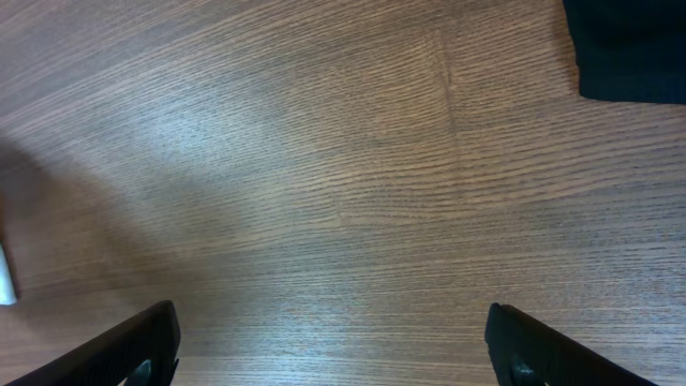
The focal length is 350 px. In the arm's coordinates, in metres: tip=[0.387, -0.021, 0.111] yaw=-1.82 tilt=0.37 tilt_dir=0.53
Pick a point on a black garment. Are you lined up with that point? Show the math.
Black garment: pixel (627, 31)
Where the gripper would land: (394, 217)
Gap right in the image ≈ 0.105 m
Gap up in the image ≈ 0.098 m
Image right, in the arm's axes = (cos(yaw), sin(yaw)) = (cos(-1.82), sin(-1.82)) = (-0.247, -0.969)
Image up, in the arm's axes = (-sin(yaw), cos(yaw)) = (0.969, -0.247)
Move = gap right · image right + gap up · image up = 0.105 · (-0.247, -0.969) + 0.098 · (0.969, -0.247) = (0.069, -0.126) m
Goal = tip + move = (0.387, -0.021) + (0.069, -0.126) = (0.456, -0.147) m
Distance to move = √(0.069² + (-0.126)²) = 0.144 m
Lined up (within 0.02 m)? 0.144 ≥ 0.02, so no
